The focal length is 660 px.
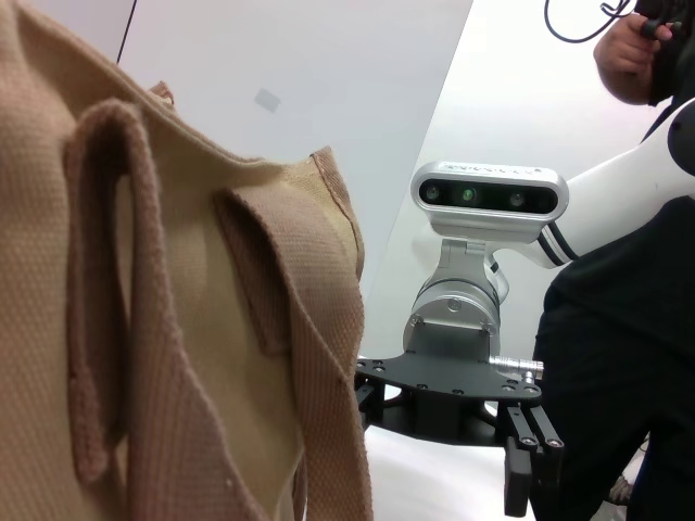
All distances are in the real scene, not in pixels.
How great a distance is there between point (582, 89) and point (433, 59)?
1186 millimetres

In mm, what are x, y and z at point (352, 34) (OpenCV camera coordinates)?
(15, -275, 794)

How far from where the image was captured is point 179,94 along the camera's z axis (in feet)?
2.671

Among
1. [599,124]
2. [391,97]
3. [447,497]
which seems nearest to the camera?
[447,497]

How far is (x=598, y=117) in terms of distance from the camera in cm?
183.1

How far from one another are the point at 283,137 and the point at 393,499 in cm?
48.3

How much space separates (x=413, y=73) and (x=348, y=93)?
0.267ft

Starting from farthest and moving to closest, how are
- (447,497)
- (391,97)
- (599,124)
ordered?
(599,124) > (391,97) > (447,497)

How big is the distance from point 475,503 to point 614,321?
53.7 centimetres

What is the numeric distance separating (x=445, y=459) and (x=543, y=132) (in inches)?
57.94

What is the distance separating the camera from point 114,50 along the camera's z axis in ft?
2.638

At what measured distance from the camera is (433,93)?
2.613 feet

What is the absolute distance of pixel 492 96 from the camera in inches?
72.75

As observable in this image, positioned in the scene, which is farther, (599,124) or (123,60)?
(599,124)

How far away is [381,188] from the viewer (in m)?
0.810

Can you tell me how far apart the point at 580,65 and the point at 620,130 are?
211 millimetres

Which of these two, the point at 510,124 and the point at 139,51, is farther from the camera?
the point at 510,124

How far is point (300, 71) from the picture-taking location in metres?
0.801

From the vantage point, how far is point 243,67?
0.805 metres

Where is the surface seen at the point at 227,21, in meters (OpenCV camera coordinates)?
(-0.135, -0.292, 0.801)

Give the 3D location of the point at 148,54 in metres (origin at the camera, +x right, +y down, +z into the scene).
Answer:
(-0.233, -0.255, 0.811)

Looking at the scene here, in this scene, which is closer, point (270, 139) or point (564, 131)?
point (270, 139)

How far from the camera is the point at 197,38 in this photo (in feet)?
2.643
